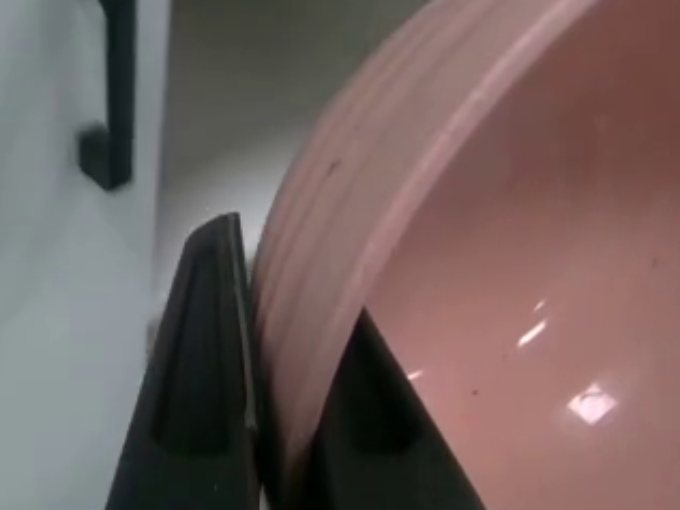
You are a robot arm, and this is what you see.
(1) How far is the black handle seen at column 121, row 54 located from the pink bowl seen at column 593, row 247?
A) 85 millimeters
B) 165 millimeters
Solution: B)
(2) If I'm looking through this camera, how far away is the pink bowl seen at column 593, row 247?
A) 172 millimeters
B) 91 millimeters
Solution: A)
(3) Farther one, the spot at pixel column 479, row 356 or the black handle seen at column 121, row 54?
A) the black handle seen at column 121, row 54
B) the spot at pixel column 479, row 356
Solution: A)
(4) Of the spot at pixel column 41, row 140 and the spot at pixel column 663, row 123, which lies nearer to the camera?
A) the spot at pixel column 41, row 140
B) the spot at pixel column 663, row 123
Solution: B)
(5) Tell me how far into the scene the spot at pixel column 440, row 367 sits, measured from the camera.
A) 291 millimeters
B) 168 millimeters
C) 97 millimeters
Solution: B)
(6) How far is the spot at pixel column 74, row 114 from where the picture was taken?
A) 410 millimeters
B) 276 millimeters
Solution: B)
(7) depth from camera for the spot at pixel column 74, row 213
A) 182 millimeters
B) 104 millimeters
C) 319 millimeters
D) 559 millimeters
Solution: C)
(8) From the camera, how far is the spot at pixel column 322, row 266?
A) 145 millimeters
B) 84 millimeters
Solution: B)
